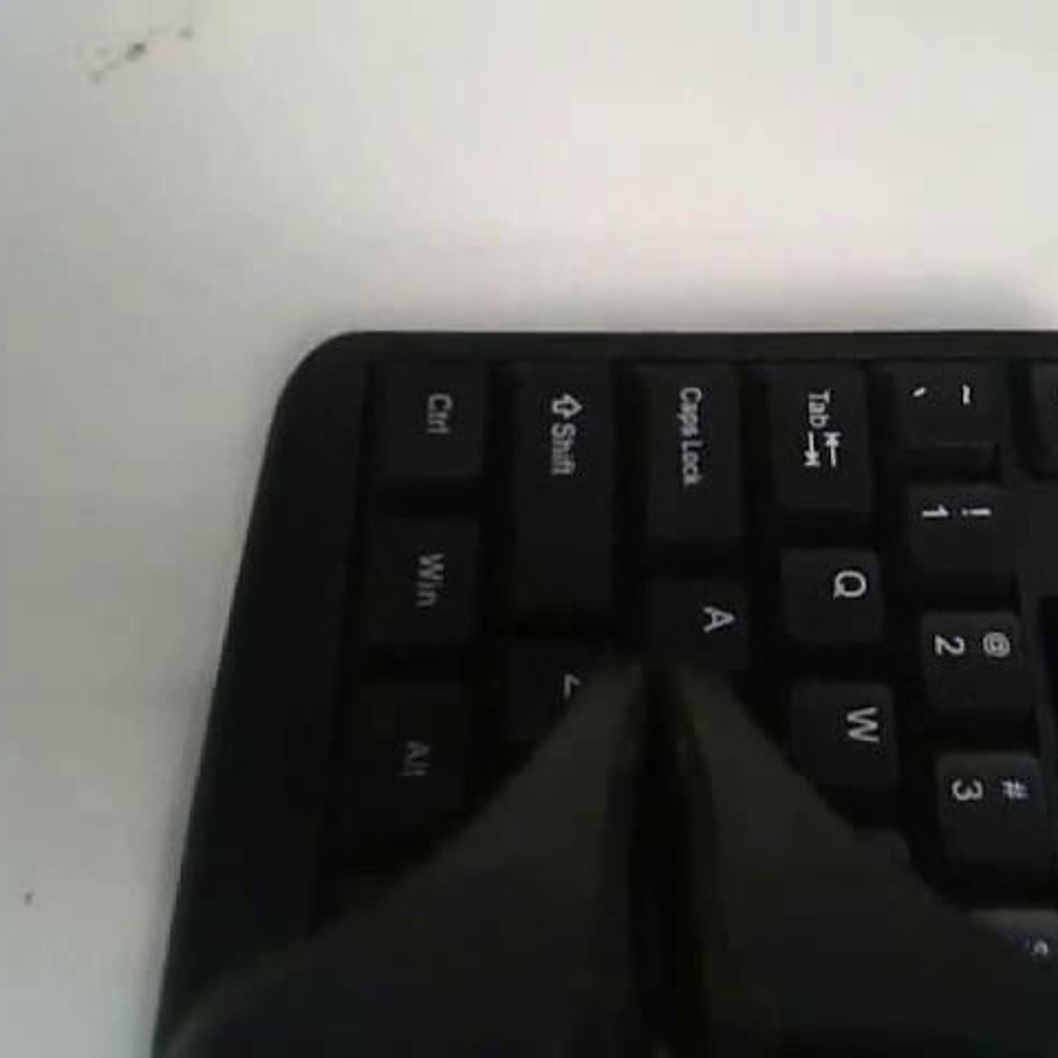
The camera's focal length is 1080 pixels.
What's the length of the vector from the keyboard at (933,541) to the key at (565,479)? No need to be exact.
2in.
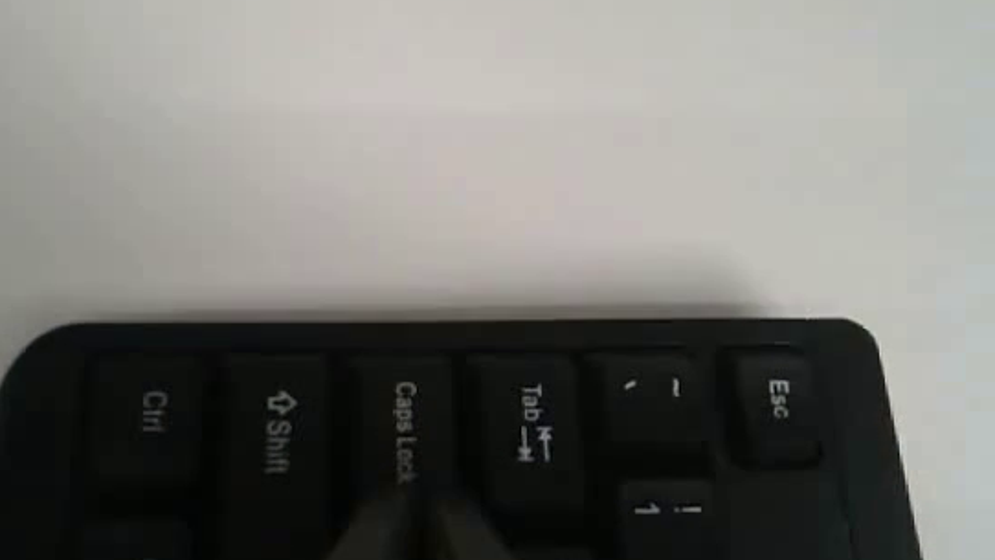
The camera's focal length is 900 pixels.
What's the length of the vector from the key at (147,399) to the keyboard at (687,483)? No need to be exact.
3in.
